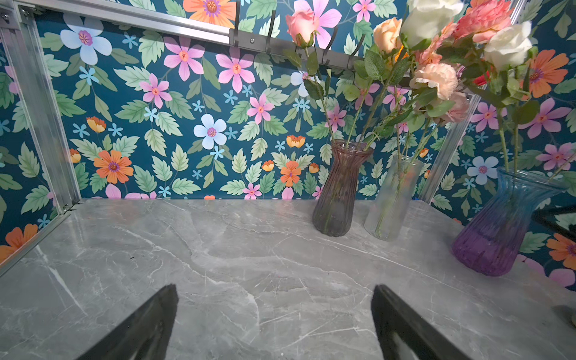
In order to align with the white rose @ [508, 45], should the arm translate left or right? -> right
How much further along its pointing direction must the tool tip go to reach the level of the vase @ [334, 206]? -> 348 millimetres
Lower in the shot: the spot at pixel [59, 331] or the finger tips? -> the spot at pixel [59, 331]
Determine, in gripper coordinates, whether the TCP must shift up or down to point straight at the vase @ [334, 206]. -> down
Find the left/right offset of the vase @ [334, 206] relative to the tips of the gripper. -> right: 146 millimetres
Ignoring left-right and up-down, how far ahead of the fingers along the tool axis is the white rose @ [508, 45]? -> 265 millimetres
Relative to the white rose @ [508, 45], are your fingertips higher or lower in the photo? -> lower
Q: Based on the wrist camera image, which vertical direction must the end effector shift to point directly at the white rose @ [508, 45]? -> up
